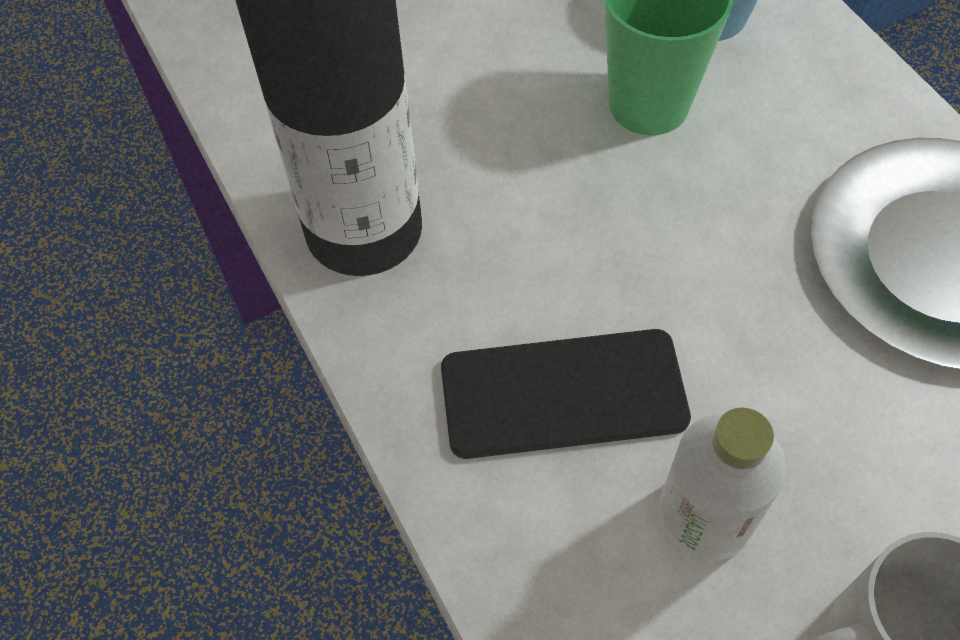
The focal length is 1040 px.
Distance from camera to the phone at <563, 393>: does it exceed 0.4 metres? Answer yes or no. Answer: yes
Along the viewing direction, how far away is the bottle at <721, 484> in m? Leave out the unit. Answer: 0.563
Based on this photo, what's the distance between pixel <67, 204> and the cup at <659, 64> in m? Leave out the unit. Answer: 1.291
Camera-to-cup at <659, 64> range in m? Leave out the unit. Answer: 0.735
